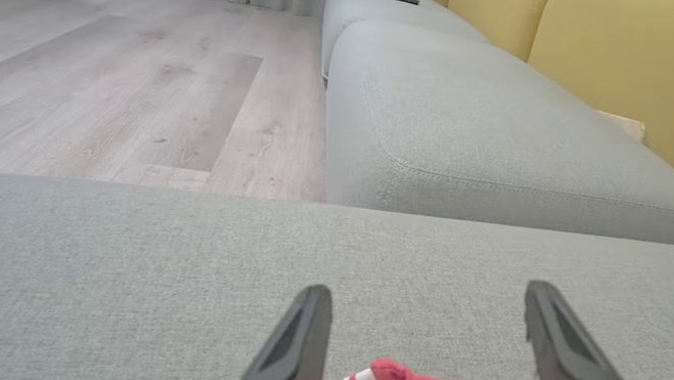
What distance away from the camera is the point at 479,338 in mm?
265

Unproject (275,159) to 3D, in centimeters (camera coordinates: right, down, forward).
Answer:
(-15.8, -7.8, 140.7)

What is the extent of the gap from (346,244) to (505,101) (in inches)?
23.40

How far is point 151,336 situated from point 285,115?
1.527 m

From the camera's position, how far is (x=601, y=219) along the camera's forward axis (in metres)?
0.629

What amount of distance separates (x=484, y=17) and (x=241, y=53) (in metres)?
1.052

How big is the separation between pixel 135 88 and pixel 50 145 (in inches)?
19.72

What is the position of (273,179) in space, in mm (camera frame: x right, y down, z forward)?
(-151, -22, 1289)

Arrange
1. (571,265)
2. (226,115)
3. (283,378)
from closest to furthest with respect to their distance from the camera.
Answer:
(283,378) < (571,265) < (226,115)

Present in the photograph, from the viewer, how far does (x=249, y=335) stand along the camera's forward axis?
0.254m

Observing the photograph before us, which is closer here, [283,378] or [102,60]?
[283,378]

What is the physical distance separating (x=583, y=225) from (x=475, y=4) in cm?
180.2

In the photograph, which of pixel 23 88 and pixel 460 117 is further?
pixel 23 88

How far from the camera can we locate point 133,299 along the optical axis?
0.899 feet

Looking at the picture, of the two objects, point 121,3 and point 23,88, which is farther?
point 121,3

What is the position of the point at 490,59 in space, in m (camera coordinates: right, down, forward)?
(0.378, -0.321, 1.235)

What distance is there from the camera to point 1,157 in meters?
1.186

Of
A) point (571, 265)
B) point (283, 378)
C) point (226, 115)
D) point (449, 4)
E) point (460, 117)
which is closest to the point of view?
point (283, 378)

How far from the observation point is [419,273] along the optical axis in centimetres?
32.2

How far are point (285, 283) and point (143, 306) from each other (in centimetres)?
7.5

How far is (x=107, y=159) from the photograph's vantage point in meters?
1.257

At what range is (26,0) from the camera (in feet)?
8.423

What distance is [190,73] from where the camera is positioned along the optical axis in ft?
6.473
